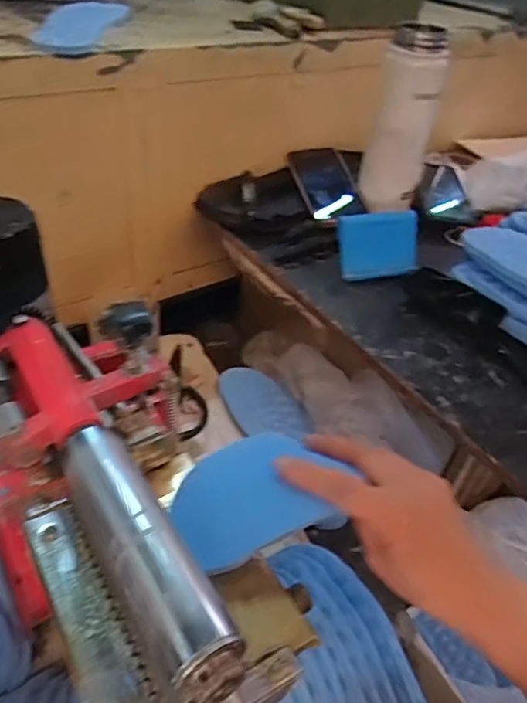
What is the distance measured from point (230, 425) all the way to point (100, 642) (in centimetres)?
39.8

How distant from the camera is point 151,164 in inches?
26.96

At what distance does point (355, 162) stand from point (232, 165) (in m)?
0.169

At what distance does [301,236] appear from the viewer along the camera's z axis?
679 millimetres

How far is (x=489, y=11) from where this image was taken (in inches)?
39.39

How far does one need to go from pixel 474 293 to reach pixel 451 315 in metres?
0.039

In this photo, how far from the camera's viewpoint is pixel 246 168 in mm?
747

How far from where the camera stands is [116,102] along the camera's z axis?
611 millimetres

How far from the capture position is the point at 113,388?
14.86 inches

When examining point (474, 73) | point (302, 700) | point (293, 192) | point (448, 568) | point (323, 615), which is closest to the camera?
point (448, 568)

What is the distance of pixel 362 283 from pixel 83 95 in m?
0.372

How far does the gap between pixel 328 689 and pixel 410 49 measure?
63.0 cm

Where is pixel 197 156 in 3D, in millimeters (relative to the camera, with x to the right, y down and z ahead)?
(-86, -254, 706)

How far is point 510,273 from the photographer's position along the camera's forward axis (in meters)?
0.556

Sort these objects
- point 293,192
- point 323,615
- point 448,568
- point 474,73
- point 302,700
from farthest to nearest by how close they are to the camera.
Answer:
point 474,73, point 293,192, point 323,615, point 302,700, point 448,568

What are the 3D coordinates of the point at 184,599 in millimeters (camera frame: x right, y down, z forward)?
(-39, 122, 266)

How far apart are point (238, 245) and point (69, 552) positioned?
1.512 feet

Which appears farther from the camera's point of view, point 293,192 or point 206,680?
point 293,192

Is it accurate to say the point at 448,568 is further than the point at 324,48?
No

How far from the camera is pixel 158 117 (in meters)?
0.652

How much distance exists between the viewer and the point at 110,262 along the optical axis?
28.70 inches

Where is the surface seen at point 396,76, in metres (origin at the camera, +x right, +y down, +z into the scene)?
(0.151, -0.313, 0.615)
